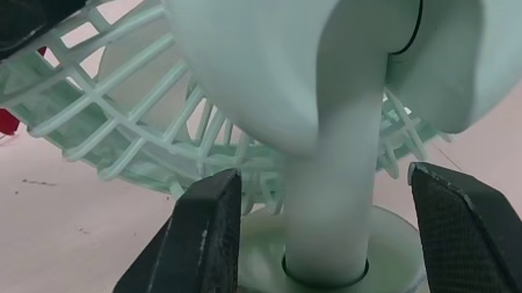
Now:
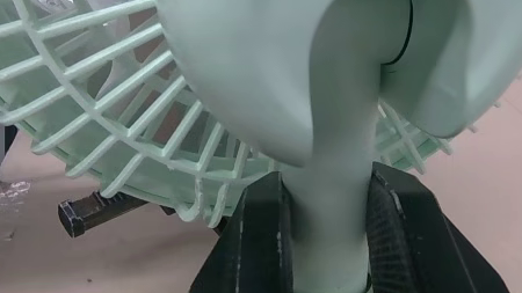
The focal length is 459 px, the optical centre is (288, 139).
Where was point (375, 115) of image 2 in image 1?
moved
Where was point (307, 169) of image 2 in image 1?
moved
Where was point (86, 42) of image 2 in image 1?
moved
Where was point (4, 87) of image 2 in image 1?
moved
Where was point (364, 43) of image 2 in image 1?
moved
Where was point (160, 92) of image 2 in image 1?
moved
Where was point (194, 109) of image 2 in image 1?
moved
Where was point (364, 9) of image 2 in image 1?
moved
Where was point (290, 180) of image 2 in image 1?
moved
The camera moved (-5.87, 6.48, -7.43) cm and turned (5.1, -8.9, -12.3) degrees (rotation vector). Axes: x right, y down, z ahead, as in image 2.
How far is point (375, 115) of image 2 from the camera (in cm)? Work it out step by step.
In image 1: it moved, so can't triangulate
Estimated depth ≈ 7.7 cm
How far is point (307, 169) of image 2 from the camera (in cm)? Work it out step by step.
In image 1: it moved, so can't triangulate
Estimated depth ≈ 7.9 cm
